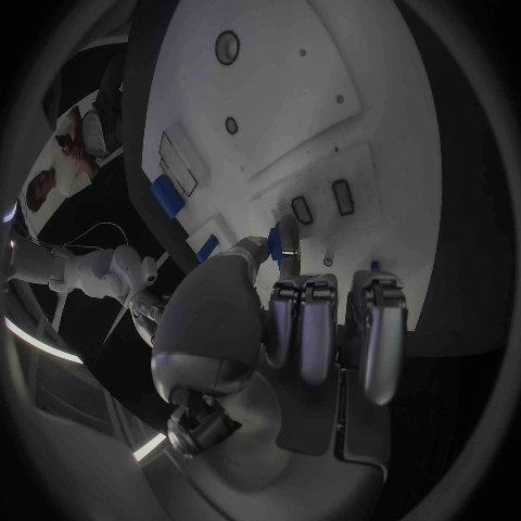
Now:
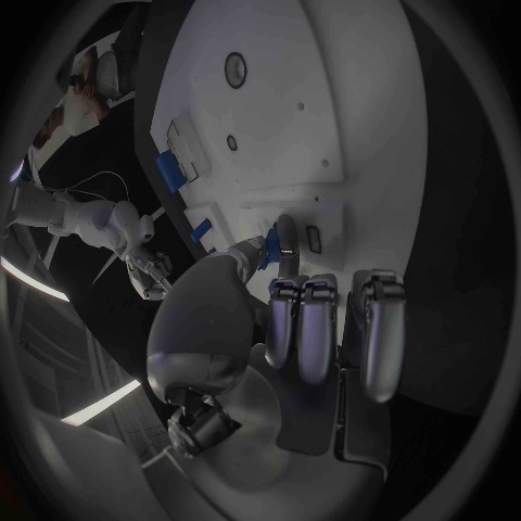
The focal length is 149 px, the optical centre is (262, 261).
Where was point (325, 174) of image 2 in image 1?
[342, 111]
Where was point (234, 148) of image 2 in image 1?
[235, 130]
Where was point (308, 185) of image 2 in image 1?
[324, 138]
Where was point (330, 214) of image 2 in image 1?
[356, 156]
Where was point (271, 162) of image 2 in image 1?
[280, 124]
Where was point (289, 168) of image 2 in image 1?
[301, 122]
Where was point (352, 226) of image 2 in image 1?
[380, 166]
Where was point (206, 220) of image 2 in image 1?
[211, 237]
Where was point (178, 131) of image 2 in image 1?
[171, 141]
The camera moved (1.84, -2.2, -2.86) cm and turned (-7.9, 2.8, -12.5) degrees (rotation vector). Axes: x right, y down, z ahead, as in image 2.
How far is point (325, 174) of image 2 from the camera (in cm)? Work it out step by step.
Same point in image 1: (342, 111)
Lens distortion: too large to triangulate
Estimated depth ≈ 8.4 cm
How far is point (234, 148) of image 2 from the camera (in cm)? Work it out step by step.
Same point in image 1: (235, 130)
Lens distortion: too large to triangulate
Estimated depth ≈ 11.8 cm
